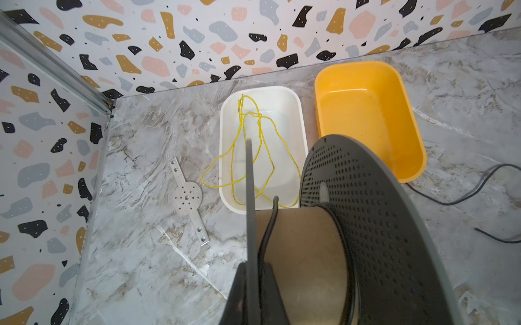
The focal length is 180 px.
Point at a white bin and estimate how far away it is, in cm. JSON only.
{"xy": [282, 112], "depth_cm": 42.4}
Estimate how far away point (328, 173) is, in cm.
14.5
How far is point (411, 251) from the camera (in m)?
0.069
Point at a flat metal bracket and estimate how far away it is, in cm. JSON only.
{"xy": [188, 194], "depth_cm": 39.2}
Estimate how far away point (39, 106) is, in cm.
39.0
